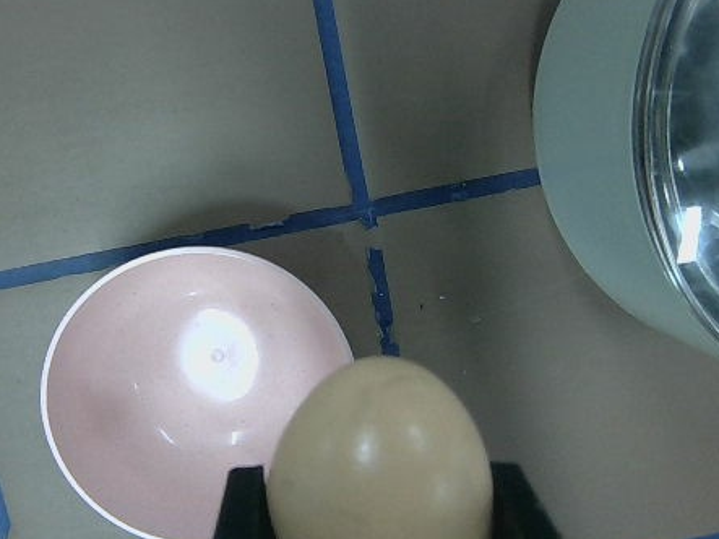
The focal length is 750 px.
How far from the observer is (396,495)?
13.9 cm

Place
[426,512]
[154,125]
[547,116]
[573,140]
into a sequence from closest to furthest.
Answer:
[426,512]
[573,140]
[547,116]
[154,125]

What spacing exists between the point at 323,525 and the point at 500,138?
0.982ft

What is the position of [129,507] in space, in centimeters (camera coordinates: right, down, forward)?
(-11.3, 11.6, 36.6)

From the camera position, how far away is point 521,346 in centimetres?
42.9

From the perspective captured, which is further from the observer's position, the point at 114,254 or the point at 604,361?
the point at 604,361

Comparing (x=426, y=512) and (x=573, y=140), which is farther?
(x=573, y=140)

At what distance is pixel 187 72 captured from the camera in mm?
382

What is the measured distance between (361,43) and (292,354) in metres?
0.167

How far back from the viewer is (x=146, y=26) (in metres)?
0.375

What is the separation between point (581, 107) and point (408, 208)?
4.52 inches

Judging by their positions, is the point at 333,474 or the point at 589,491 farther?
the point at 589,491

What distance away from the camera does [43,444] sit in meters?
0.418

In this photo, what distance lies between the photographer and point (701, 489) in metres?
0.457

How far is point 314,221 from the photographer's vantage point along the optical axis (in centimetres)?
40.4

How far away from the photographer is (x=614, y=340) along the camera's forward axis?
1.418 ft

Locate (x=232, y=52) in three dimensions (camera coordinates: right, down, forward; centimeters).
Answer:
(-6.5, -11.2, 38.1)

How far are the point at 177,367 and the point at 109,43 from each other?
0.175 m

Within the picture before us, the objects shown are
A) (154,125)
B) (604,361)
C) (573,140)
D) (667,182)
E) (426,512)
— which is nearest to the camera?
(426,512)

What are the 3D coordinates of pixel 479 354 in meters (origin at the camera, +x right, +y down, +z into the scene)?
(0.067, 0.048, 0.428)

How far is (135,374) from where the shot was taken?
1.309 feet

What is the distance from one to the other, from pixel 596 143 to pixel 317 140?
0.147 metres

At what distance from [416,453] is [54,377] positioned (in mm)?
257
